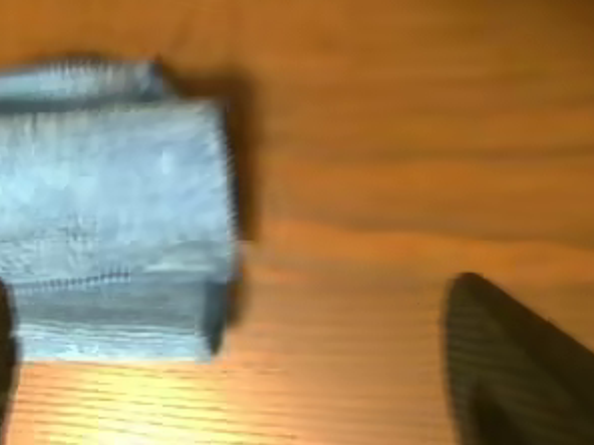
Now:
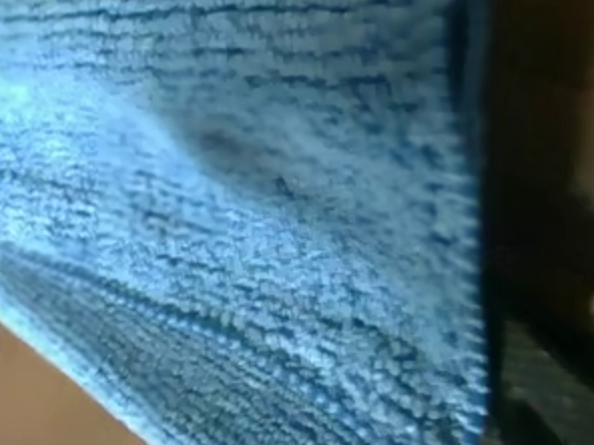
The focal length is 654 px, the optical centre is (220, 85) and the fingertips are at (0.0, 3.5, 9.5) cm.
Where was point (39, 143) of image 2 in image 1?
out of view
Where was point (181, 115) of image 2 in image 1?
[107, 173]
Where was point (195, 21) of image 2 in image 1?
[130, 129]
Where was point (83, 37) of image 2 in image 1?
[67, 146]
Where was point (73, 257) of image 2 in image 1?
[19, 278]
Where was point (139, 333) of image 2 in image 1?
[69, 300]
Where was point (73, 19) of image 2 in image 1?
[62, 138]
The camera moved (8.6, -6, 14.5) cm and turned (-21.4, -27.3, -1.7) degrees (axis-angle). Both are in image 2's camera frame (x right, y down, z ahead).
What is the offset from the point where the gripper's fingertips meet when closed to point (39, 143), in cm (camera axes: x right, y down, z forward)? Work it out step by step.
Same point in image 1: out of view, so can't triangulate
Depth ≈ 14.5 cm
Right of the camera = (x − centre x) × depth / focal length = (39 − 220) × 14.5 / 654 = -4.0 cm
Down from the camera = (y − centre y) × depth / focal length = (143 − 85) × 14.5 / 654 = 1.3 cm
From the fingertips = (right, down, depth) − fingertips = (-4.0, 1.3, 14.5) − (0.0, 3.5, 9.5) = (-4.0, -2.2, 5.0) cm
Between the fingers? no
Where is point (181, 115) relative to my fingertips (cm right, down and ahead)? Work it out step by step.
Same point in image 1: (107, 173)
Lens distortion: small
Corrected for the turn = (107, 173) rotated by (21.4, 27.3, 1.7) degrees = (432, -80)
Disparity in x = 432 − 181 = 251 px
Pixels from centre = 432 − 220 = 212 px
Depth = (focal length × move right − pixels from centre × move ahead) / disparity = (654 × 8.6 − 212 × 14.5) / 251 = (5624.4 − 3074) / 251 = 2550.4 / 251 = 10.2 cm
Right of the camera = (x − centre x) × depth / focal length = (181 − 220) × 10.2 / 654 = -0.6 cm
Down from the camera = (y − centre y) × depth / focal length = (115 − 85) × 10.2 / 654 = 0.5 cm
From the fingertips = (right, down, depth) − fingertips = (-0.6, 0.5, 10.2) − (0.0, 3.5, 9.5) = (-0.6, -3.0, 0.7) cm
Between the fingers? no
